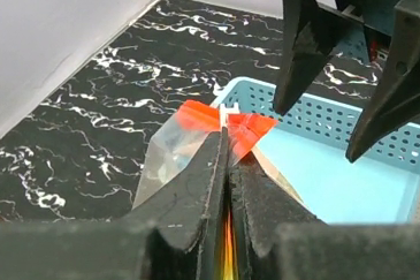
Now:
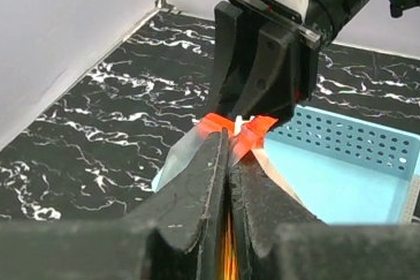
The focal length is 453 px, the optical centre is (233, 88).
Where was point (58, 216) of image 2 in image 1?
[62, 203]
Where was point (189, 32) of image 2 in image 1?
[196, 18]
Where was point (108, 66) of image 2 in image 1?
[114, 51]
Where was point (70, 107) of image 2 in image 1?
[75, 92]
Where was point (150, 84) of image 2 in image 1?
[156, 70]
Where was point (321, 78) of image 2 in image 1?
[331, 68]
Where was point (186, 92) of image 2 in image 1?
[193, 79]
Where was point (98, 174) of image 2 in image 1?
[103, 161]
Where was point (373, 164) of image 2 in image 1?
[384, 157]
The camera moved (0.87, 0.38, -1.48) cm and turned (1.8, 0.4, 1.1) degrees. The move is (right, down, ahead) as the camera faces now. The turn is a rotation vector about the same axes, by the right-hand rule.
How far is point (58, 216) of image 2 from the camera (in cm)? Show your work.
Same point in image 1: (62, 203)
Lens distortion: small
Corrected for the turn = (62, 203) rotated by (-1.8, -0.4, -1.1) degrees = (59, 222)
Disparity in y = 222 − 216 = 6 px, too small to triangulate
Depth ≈ 64.4 cm
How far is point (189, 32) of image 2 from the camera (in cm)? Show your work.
Same point in image 1: (196, 18)
Lens distortion: small
Corrected for the turn = (196, 18) rotated by (-1.8, -0.4, -1.1) degrees = (192, 33)
Disparity in x = 192 − 189 = 3 px, too small to triangulate
Depth ≈ 97.6 cm
